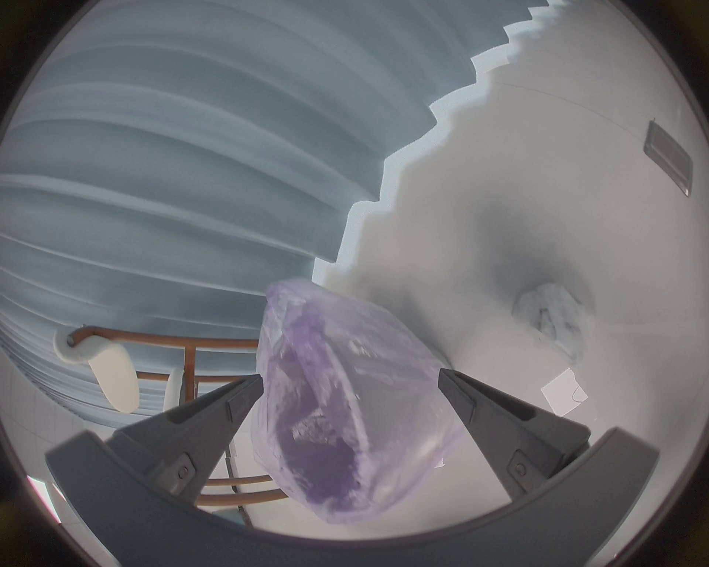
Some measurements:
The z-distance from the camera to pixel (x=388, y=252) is 17.7 in.
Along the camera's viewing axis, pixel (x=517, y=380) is 8.0 in out.
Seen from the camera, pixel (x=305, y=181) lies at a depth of 17.2 in.
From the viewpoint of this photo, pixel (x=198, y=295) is 20.0 in away.
